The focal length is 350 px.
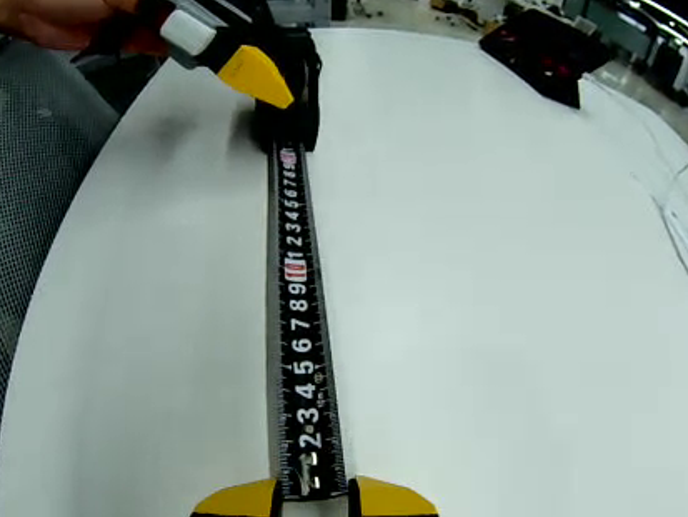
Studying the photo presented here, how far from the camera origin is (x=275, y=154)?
23.6 centimetres

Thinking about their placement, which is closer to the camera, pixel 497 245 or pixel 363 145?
pixel 497 245

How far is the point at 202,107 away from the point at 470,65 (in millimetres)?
332

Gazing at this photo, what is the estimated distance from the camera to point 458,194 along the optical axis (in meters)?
0.223

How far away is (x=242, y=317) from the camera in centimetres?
16.0

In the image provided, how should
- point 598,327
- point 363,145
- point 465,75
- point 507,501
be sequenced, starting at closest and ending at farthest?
point 507,501
point 598,327
point 363,145
point 465,75

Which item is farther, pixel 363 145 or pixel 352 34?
pixel 352 34

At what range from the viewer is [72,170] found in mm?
256

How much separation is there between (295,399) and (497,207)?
0.577 feet

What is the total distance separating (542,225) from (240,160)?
21.1 cm

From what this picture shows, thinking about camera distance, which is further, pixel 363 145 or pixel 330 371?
pixel 363 145

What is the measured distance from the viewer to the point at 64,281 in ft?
0.543

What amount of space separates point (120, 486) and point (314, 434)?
0.298ft

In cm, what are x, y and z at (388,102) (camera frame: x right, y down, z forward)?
(4.2, -14.1, 29.5)

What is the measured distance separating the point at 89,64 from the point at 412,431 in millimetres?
1358

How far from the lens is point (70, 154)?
25.5 centimetres

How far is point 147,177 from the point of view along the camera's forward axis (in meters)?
0.221

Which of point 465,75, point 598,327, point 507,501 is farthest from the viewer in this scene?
point 465,75

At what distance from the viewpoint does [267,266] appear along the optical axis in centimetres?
17.9

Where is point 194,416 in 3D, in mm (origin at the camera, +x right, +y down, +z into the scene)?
(-63, 66, 129)

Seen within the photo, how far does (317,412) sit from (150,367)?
0.082 m

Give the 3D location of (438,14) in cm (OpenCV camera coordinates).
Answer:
(107.8, -271.0, 310.7)

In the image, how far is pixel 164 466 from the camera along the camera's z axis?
0.374 feet
